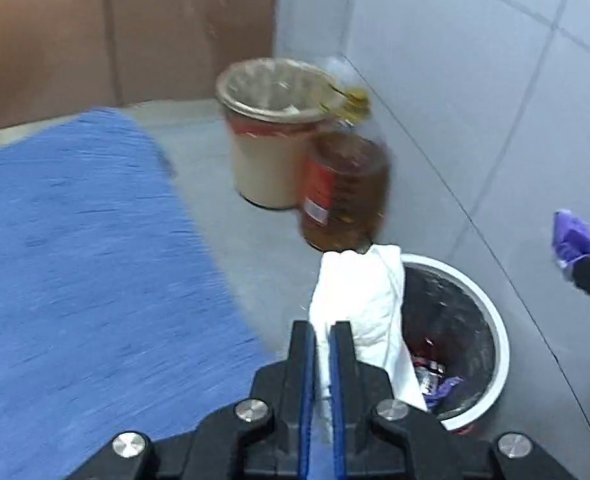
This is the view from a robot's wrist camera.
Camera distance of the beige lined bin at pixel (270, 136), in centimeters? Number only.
76.7
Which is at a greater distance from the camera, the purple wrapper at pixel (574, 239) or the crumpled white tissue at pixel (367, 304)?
purple wrapper
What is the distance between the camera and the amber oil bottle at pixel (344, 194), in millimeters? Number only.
753
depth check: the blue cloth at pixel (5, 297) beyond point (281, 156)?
nope
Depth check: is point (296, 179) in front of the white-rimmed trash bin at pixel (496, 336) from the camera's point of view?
nope
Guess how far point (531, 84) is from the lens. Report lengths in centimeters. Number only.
37.2
